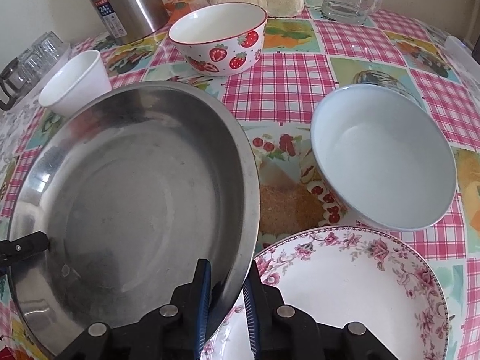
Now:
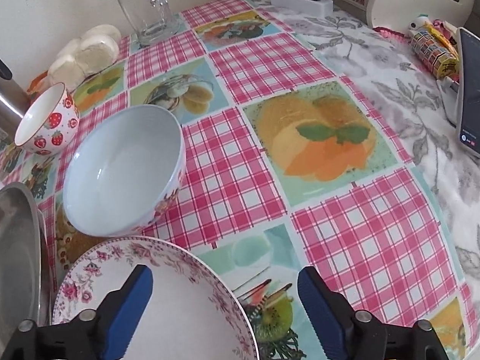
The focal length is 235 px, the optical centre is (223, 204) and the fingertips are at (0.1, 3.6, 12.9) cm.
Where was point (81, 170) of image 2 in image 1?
[335, 118]
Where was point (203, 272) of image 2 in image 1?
[434, 291]
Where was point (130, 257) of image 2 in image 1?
[358, 251]
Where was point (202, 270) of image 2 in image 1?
[433, 289]
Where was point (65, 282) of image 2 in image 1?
[261, 256]
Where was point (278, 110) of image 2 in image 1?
[468, 164]
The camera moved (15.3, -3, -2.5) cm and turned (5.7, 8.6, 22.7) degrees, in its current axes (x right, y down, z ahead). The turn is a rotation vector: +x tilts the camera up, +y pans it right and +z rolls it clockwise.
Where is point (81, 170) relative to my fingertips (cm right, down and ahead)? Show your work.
Same point in image 1: (335, 118)
Lens distortion: too large to triangulate
Depth ≈ 18.3 cm
Right of the camera ≈ -12.8 cm
Down from the camera ≈ -3.1 cm
From the fingertips = (right, down, depth) - fingertips = (-12.8, -3.1, 18.3) - (0.1, 3.6, 12.9) = (-12.9, -6.7, 5.4) cm
Is that point where the fingertips would close? no
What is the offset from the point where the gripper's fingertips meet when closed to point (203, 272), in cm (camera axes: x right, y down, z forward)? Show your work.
Same point in image 1: (434, 291)
Lens distortion: too large to triangulate
Depth ≈ 14.6 cm
Right of the camera = (x - centre x) · depth / focal length = (203 - 223) · 14.6 / 235 = -1.2 cm
Down from the camera = (y - centre y) · depth / focal length = (272 - 204) · 14.6 / 235 = 4.2 cm
From the fingertips = (right, down, depth) - fingertips = (-1.2, 4.2, 14.6) - (0.1, 3.6, 12.9) = (-1.3, 0.6, 1.7) cm
Is that point where the fingertips would close? maybe
